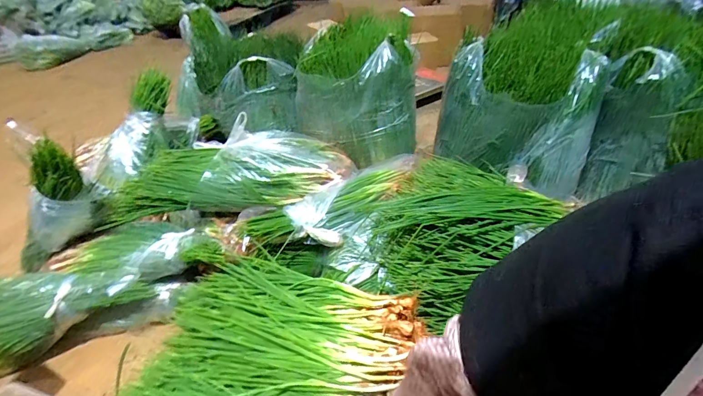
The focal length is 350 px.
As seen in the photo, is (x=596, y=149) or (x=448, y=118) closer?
(x=596, y=149)

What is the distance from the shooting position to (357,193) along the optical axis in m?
0.965

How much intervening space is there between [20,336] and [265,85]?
99.8cm

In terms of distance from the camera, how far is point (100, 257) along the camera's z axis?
91.8cm

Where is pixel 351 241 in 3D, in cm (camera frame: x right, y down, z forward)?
(0.1, 10.9, 88.6)

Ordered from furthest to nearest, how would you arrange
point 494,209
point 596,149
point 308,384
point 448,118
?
1. point 448,118
2. point 596,149
3. point 494,209
4. point 308,384

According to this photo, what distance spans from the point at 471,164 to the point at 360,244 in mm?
420

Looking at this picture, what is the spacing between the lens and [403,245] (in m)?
0.832

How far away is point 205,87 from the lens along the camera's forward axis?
1330 millimetres

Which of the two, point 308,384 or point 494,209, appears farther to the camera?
point 494,209

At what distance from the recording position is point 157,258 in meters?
0.888

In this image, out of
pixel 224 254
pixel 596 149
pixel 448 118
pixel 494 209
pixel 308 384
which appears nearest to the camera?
pixel 308 384

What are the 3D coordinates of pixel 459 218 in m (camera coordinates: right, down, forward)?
(0.239, 0.045, 0.773)

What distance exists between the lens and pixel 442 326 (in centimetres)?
80.8

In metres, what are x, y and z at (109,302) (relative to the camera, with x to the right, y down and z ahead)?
(-0.575, 0.248, 0.829)

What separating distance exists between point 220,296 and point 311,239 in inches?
9.88

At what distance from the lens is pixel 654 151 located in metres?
0.877

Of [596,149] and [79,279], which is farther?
[596,149]

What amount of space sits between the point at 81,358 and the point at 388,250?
2.793 feet

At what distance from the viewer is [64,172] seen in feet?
2.676

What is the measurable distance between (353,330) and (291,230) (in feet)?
0.994

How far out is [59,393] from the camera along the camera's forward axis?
85.1 cm

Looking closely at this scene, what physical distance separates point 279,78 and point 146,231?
2.263 ft
